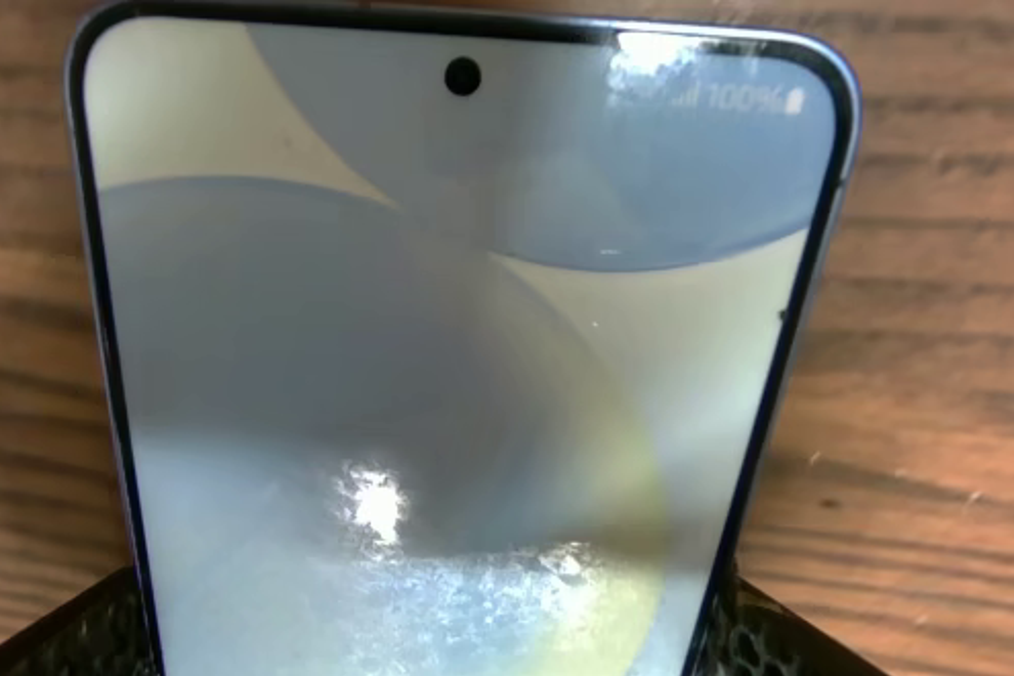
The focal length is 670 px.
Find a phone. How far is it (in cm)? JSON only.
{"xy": [457, 224], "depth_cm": 7.2}
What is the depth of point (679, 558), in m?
0.089
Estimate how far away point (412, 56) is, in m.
0.066
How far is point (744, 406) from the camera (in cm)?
8.1
